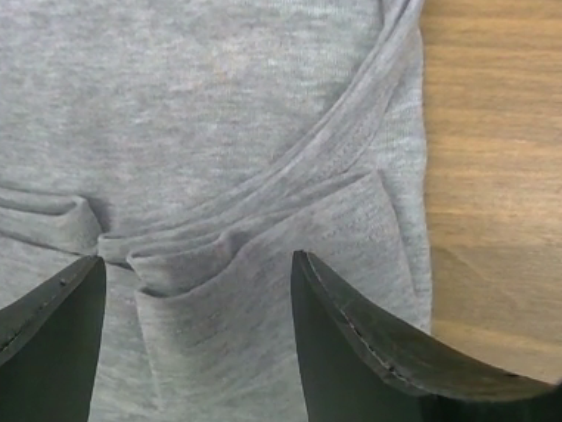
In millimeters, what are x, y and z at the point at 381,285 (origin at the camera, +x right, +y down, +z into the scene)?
(31, 23, 189)

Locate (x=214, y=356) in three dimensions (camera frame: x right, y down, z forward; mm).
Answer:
(-23, 50, 203)

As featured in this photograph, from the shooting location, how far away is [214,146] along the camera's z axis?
20.1cm

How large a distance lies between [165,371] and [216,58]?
0.365 feet

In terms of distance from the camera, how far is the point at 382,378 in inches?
2.94

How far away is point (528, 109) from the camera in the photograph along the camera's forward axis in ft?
0.614

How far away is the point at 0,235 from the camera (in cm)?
21.6

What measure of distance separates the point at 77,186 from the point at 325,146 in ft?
0.309

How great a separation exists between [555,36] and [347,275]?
9.7 cm

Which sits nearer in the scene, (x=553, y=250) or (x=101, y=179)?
(x=553, y=250)

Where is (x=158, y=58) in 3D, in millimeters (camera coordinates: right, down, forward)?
(-44, -55, 204)

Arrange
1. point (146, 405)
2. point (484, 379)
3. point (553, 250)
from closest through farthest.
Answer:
point (484, 379) < point (553, 250) < point (146, 405)

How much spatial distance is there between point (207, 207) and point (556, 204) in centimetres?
11.1

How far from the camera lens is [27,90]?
21.1 centimetres

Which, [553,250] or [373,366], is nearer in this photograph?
[373,366]

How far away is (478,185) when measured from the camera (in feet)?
0.626

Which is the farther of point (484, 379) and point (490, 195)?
point (490, 195)

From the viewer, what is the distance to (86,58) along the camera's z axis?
20.7 centimetres

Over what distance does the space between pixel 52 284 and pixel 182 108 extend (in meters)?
0.102

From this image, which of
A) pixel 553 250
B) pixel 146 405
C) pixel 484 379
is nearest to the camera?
pixel 484 379

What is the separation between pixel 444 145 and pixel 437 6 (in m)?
0.044

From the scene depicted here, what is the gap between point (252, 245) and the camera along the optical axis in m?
0.198

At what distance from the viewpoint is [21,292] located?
8.32 inches
